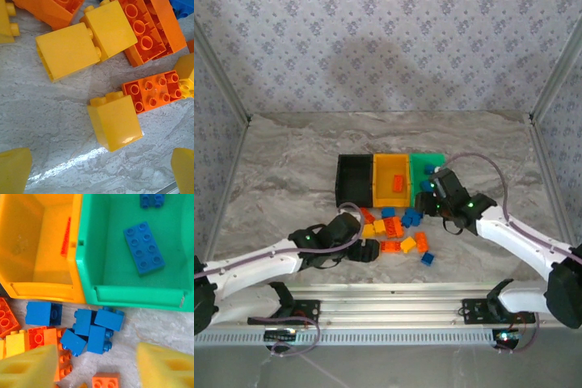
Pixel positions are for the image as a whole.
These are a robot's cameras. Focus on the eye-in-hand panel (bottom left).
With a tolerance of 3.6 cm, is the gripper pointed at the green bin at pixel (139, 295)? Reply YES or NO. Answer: NO
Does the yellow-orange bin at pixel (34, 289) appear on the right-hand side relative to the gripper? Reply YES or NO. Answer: NO
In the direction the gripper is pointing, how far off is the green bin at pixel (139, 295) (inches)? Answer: around 3.2 in
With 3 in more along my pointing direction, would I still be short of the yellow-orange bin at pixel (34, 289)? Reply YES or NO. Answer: YES
